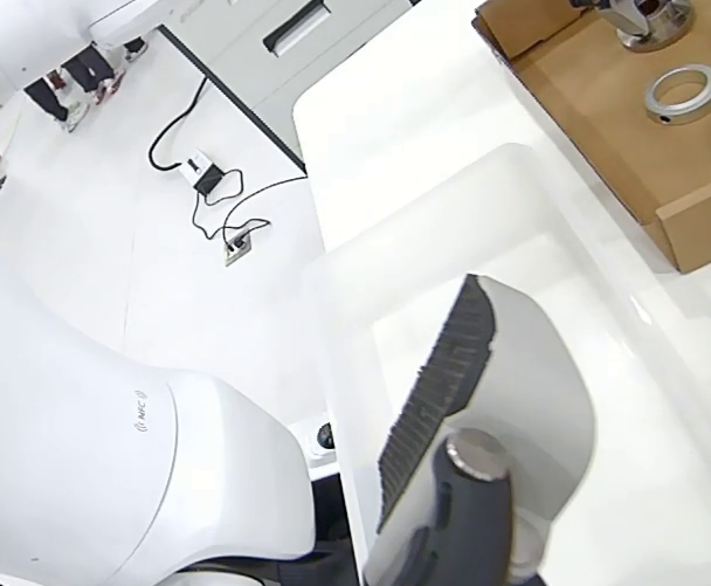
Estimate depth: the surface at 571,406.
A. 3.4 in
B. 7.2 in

A

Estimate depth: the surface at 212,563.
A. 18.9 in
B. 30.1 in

A

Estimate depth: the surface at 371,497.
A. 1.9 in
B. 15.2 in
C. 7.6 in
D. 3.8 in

B

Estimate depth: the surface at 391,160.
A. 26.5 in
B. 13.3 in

A

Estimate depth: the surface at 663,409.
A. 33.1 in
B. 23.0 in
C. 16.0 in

C

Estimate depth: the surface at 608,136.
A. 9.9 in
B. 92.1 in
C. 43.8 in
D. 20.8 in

D

